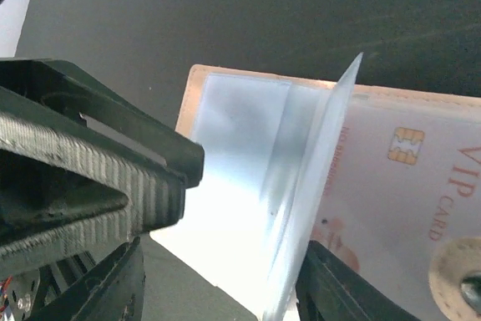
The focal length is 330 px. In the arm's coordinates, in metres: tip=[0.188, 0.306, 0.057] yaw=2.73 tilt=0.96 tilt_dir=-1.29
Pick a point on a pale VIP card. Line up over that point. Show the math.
Pale VIP card: at (402, 193)
Spot straight below the gripper: (291, 250)
Gap right in the image ≈ 0.040 m
Gap up in the image ≈ 0.019 m
Image right, in the arm's axes = (cos(yaw), sin(yaw)) = (cos(2.73), sin(2.73)) = (-0.916, 0.400)
Image up, in the arm's axes = (-sin(yaw), cos(yaw)) = (-0.400, -0.916)
Move = gap right × image right + gap up × image up = 0.040 × (-0.916, 0.400) + 0.019 × (-0.400, -0.916) = (-0.044, -0.001) m
New position = tip + move = (0.188, 0.306) + (-0.044, -0.001) = (0.144, 0.305) m
Length of the move = √((-0.044)² + (-0.001)²) = 0.044 m
Lined up before the move (within 0.02 m)? 0.044 ≥ 0.02, so no
